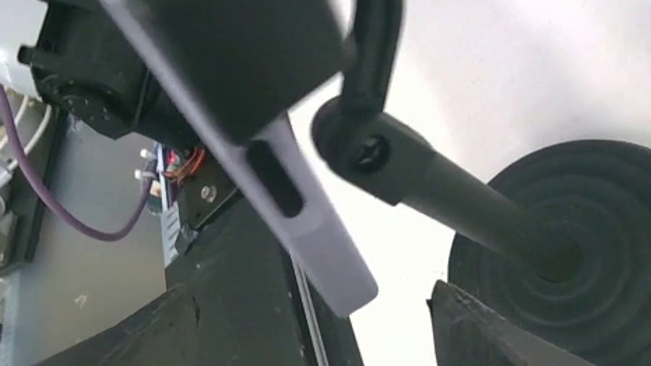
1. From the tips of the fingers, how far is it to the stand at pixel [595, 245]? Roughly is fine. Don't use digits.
one hundred thirty-one millimetres
